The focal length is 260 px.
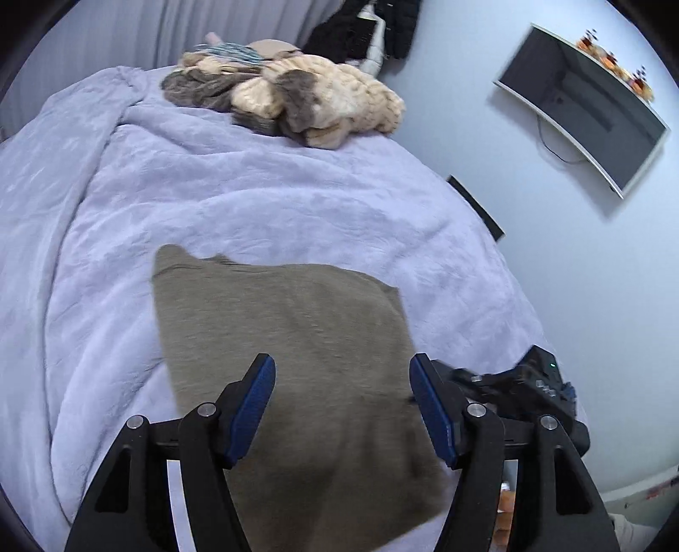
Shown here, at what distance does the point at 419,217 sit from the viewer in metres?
0.39

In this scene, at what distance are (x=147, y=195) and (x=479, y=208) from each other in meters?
1.28

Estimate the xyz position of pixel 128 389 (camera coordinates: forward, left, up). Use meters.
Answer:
(0.167, 0.196, -0.093)

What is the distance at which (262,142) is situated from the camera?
0.41 metres

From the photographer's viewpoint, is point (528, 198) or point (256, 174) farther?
point (528, 198)

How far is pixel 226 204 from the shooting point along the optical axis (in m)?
0.29

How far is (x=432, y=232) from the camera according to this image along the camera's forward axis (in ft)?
1.27

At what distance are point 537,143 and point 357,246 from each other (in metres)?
1.09

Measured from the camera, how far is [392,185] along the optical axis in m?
0.44

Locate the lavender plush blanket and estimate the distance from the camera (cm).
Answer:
[255, 204], 29.7 cm

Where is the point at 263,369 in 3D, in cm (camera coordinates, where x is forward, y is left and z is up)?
(10.3, 3.3, -3.4)

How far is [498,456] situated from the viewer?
51mm

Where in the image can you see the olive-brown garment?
(289,353)

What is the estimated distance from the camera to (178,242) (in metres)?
0.25

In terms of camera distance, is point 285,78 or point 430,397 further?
point 285,78

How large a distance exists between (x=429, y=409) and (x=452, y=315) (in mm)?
260

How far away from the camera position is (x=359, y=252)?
12.80 inches

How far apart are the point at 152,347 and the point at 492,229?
1300 mm

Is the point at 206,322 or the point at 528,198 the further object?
the point at 528,198
